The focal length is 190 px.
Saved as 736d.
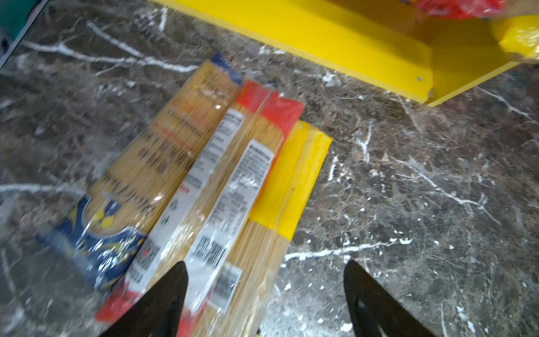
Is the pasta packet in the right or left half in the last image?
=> left
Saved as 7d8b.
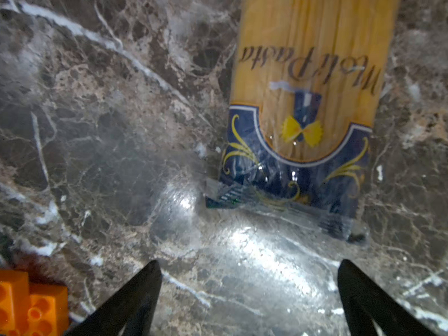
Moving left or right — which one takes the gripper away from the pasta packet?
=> left
